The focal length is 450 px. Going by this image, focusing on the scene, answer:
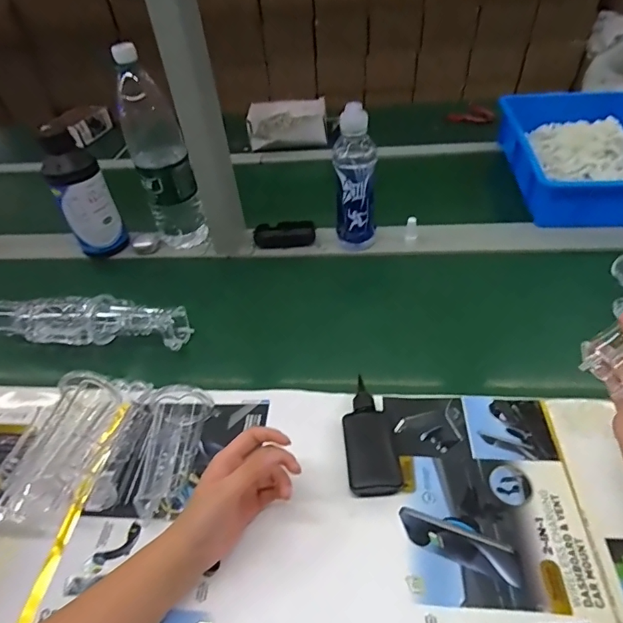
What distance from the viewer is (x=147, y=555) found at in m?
0.38

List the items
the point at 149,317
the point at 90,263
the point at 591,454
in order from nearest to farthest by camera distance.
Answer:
the point at 591,454
the point at 149,317
the point at 90,263

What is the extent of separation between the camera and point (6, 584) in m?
0.44

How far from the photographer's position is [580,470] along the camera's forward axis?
46.4cm

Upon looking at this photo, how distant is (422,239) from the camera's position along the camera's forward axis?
0.78m

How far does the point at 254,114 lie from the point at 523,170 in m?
0.68

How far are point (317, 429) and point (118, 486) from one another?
0.745 feet

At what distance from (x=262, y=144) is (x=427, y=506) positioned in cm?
91.5

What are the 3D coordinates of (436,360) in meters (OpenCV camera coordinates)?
(0.257, 0.101, 0.914)

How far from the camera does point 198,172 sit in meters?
0.76

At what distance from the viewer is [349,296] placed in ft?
2.82

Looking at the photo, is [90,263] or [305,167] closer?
[90,263]

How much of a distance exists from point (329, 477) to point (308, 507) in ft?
0.12

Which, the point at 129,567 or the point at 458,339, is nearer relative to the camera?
the point at 129,567

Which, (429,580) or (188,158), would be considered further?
(188,158)

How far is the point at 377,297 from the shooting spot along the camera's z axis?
0.86 metres

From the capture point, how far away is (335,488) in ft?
1.52

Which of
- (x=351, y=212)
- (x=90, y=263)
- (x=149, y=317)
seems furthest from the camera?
(x=90, y=263)

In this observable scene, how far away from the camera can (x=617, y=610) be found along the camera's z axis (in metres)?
0.38

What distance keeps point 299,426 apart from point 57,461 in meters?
0.25

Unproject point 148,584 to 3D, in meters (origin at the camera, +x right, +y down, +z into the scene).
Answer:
(-0.132, 0.221, 0.360)

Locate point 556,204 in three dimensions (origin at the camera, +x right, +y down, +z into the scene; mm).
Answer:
(411, -180, 749)

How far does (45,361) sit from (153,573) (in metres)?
0.55
